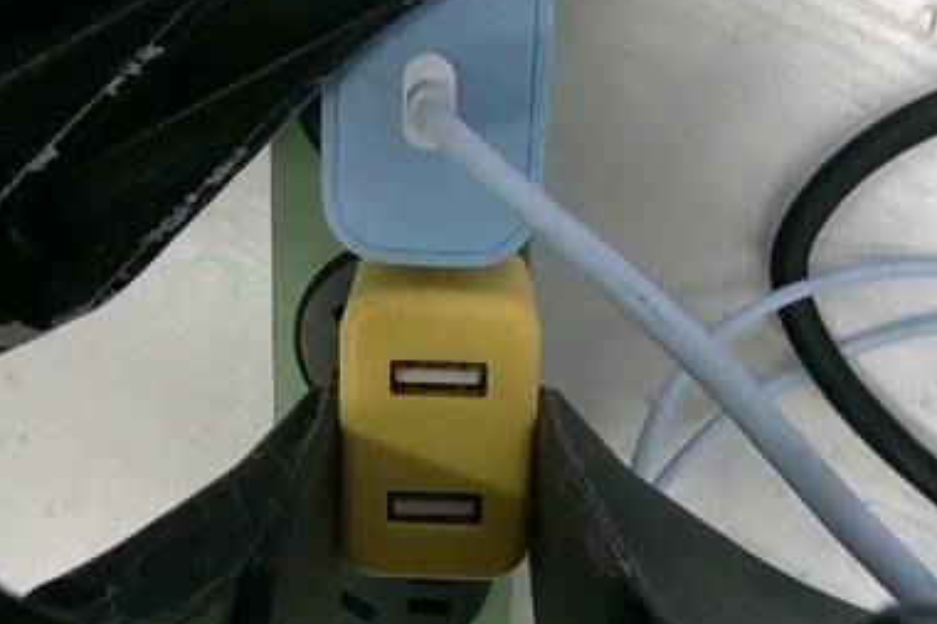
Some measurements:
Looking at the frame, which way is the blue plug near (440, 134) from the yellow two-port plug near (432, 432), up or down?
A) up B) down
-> A
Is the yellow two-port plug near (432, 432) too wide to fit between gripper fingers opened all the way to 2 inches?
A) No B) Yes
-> A
